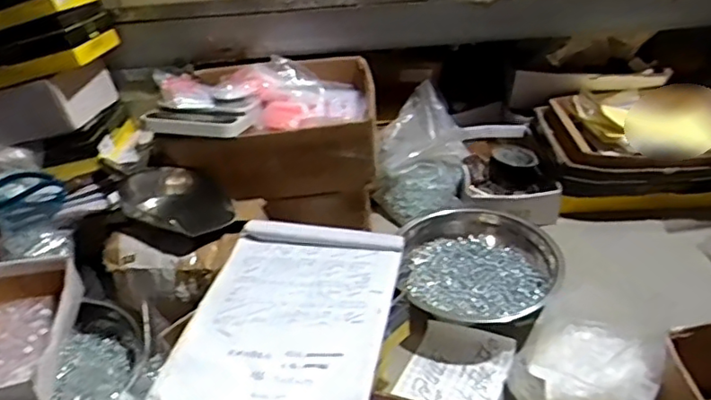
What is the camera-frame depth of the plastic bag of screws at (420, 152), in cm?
112.5
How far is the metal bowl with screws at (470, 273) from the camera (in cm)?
91.2
